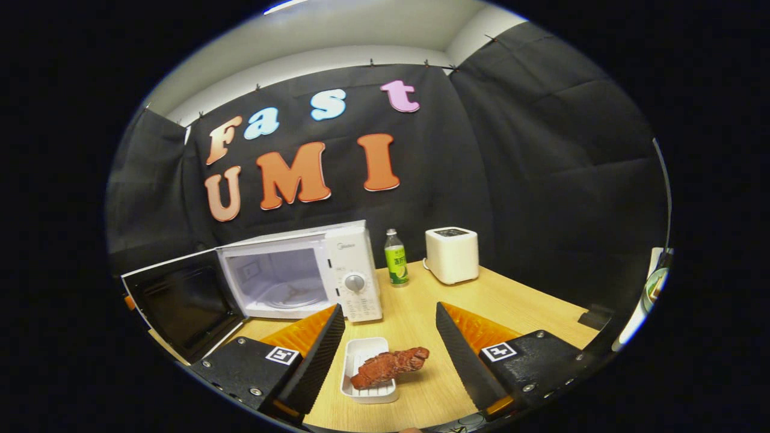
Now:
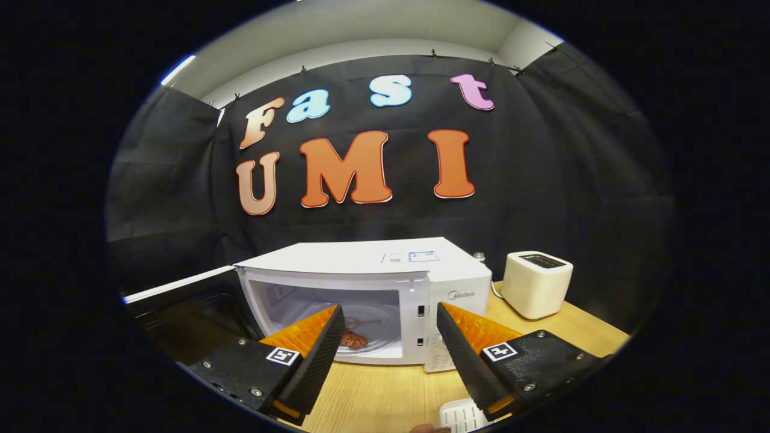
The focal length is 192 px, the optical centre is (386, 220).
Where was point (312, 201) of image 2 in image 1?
[269, 204]
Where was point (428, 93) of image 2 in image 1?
[360, 103]
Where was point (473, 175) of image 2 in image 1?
[398, 170]
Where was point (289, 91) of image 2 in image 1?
[246, 109]
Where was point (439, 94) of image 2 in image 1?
[370, 102]
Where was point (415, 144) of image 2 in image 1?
[348, 149]
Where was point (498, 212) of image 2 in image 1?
[423, 199]
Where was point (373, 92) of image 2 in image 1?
[313, 108]
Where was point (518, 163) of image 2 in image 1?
[441, 155]
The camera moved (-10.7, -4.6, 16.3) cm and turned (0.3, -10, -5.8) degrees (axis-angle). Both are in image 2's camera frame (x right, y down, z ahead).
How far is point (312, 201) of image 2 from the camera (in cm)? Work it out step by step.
Match in image 1: (269, 204)
Lens distortion: too large to triangulate
Estimated depth ≈ 70.3 cm
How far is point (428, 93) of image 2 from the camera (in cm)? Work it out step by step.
Match in image 1: (360, 103)
Lens distortion: too large to triangulate
Estimated depth ≈ 65.0 cm
